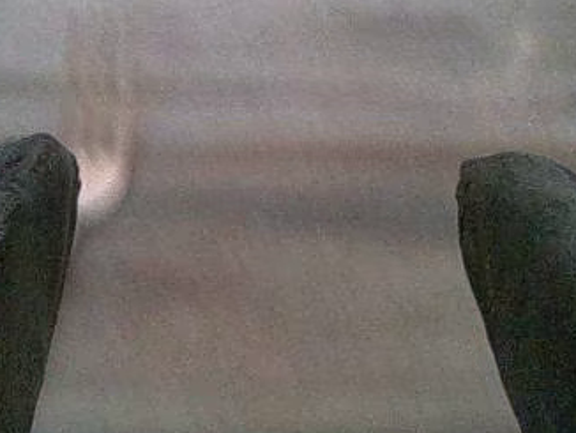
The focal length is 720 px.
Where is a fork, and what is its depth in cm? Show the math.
Location: (101, 110)
Edges: (63, 116), (135, 120)
Span in the image = sqrt((135 - 63)^2 + (120 - 116)^2) = 72 px
Actual span ≈ 2.0 cm
Distance from the camera = focal length * actual span / span in the image = 720 * 2.0 / 72 = 20.0 cm
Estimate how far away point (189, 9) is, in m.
0.233
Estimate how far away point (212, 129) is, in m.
0.186
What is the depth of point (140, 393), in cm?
13.2
